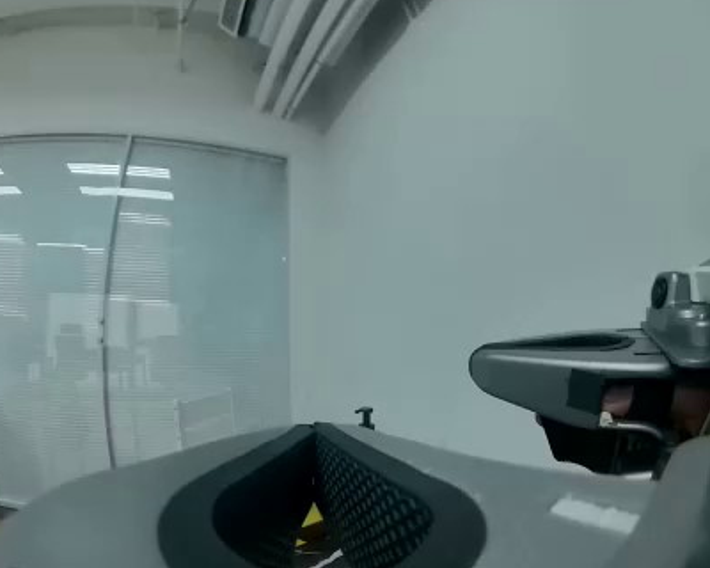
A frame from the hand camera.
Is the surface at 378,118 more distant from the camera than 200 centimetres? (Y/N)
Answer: N
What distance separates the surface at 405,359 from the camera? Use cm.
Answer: 110 centimetres
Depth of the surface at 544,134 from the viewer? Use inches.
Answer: 26 inches
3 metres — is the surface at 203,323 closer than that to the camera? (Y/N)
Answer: Y
